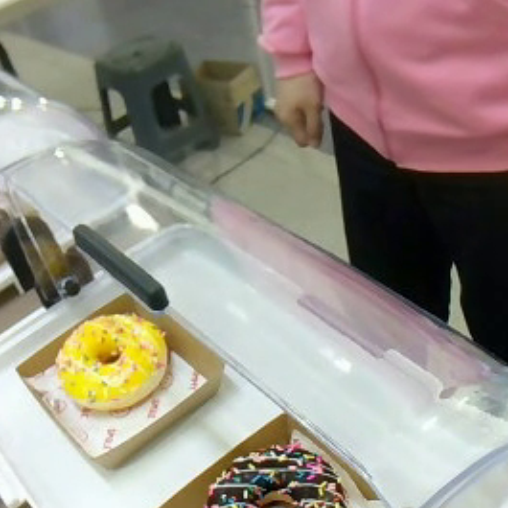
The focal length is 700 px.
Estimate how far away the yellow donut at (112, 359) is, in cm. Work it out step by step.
Actual span ≈ 9.3 cm
Edge pixels: (57, 373), (166, 351)
Span in the image = √((166 - 57)² + (373 - 351)²) = 111 px
Distance = focal length · actual span / span in the image = 700 · 9.3 / 111 = 58.6 cm
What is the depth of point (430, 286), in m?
1.11
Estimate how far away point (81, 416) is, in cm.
56.5
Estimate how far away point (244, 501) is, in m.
0.45
